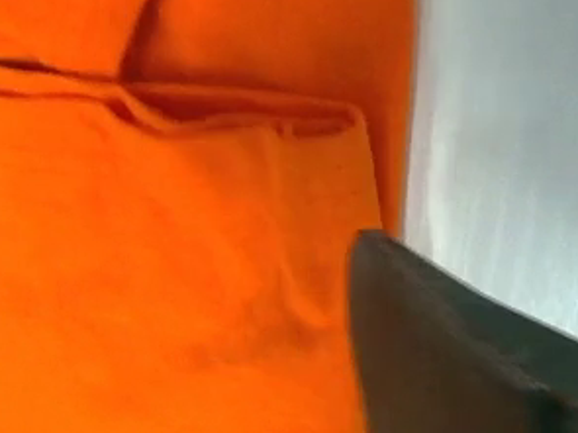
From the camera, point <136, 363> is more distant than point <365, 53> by 6.2 centimetres.
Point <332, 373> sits 20.4 centimetres from the camera.
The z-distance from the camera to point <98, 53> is 20.4 centimetres.
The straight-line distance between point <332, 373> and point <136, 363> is 6.3 centimetres.
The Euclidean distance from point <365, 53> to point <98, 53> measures 6.9 centimetres.
